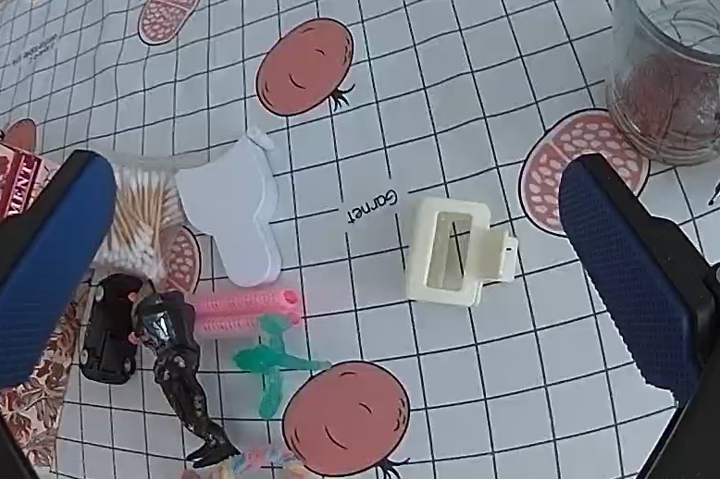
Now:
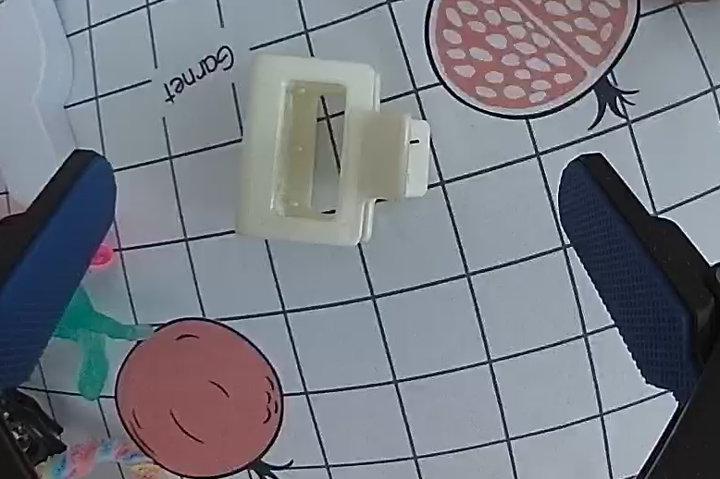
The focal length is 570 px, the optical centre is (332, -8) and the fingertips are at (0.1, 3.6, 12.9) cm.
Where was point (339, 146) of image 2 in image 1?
[462, 252]
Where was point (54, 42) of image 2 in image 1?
[267, 180]
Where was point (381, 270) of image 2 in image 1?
[482, 327]
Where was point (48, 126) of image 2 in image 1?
[265, 236]
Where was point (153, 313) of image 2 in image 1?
[325, 358]
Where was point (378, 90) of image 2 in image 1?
[489, 219]
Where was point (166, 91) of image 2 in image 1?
[349, 216]
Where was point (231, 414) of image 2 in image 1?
[371, 426]
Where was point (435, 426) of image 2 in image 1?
[508, 431]
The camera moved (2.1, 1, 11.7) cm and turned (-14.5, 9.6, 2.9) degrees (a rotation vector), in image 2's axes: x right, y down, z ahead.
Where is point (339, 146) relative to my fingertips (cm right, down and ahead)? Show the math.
In image 1: (462, 252)
Lens distortion: too large to triangulate
Depth ≈ 16.4 cm
Right of the camera ≈ 0.2 cm
Down from the camera ≈ 4.6 cm
From the fingertips = (right, down, depth) - fingertips = (0.2, 4.6, 16.4) - (0.1, 3.6, 12.9) = (0.1, 1.0, 3.5) cm
Between the fingers? no
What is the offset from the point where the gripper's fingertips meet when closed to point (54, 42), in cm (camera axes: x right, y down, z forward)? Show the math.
In image 1: (267, 180)
Lens distortion: too large to triangulate
Depth ≈ 20.0 cm
Right of the camera ≈ -10.7 cm
Down from the camera ≈ 1.9 cm
From the fingertips = (right, down, depth) - fingertips = (-10.7, 1.9, 20.0) - (0.1, 3.6, 12.9) = (-10.8, -1.7, 7.1) cm
Between the fingers? no
